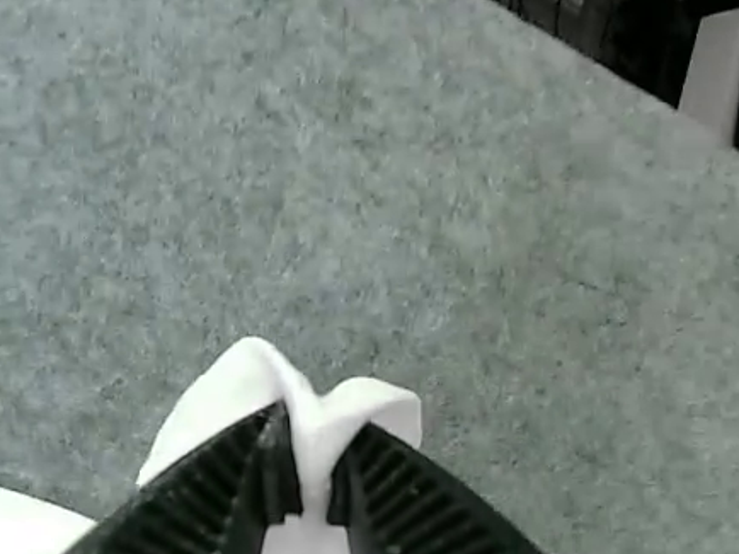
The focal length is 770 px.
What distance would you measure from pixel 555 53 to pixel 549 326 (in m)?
0.091

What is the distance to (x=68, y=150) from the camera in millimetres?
197

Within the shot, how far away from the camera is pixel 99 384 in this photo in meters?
0.187

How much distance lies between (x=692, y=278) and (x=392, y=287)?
107mm

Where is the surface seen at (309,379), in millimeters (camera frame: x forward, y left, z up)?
(207, 16, -27)

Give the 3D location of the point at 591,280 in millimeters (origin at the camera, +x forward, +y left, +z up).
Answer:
(247, -70, -1)

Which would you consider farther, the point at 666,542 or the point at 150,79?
the point at 666,542

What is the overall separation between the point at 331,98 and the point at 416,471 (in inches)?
5.55

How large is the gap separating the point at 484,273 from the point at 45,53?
0.136 metres

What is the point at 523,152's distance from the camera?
0.812ft

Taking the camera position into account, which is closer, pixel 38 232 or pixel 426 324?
pixel 38 232

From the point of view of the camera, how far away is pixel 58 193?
0.636 ft

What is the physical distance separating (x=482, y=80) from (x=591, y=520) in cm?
13.7

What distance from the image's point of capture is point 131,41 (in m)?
0.209

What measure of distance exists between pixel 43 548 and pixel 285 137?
122 mm

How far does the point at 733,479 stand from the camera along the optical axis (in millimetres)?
250

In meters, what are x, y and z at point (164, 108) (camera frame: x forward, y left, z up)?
(0.208, 0.055, 0.046)

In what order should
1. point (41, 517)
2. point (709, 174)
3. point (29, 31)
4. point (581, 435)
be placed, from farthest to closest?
point (709, 174) → point (581, 435) → point (29, 31) → point (41, 517)

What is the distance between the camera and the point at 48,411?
181 mm

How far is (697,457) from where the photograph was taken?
247 millimetres

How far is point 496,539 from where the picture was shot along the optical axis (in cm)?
9.6

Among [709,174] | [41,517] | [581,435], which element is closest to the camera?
[41,517]
